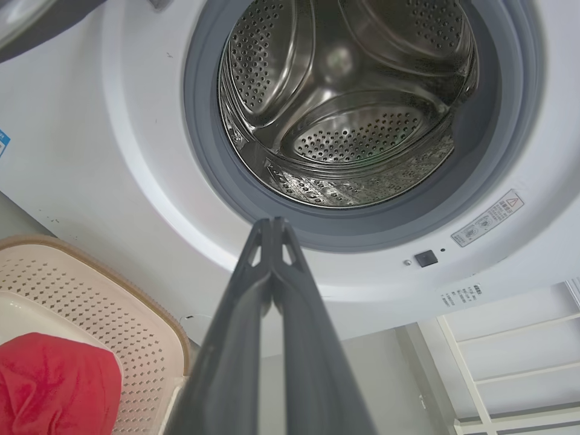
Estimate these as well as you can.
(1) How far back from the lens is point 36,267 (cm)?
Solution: 36.8 cm.
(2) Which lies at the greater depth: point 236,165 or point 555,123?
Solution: Point 236,165.
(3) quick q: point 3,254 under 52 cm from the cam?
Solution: Yes.
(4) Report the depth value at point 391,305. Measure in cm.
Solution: 42.8 cm.
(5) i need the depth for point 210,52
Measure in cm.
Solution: 28.4 cm.
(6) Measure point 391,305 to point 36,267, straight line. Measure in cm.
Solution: 48.1 cm.
